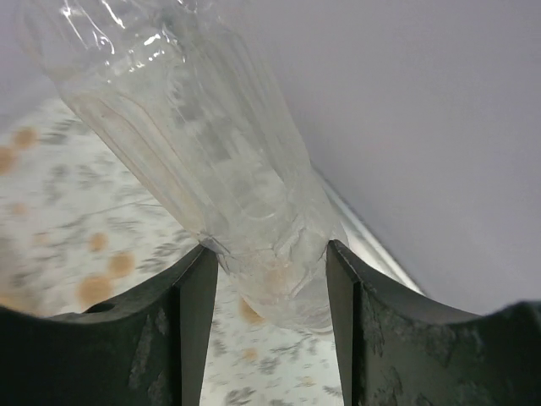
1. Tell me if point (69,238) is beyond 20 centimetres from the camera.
yep
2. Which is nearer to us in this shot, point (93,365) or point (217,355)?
point (93,365)
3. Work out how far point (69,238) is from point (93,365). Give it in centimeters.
~38.2 centimetres
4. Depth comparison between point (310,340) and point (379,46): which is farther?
point (310,340)
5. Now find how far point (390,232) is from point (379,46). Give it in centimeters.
~20.4 centimetres
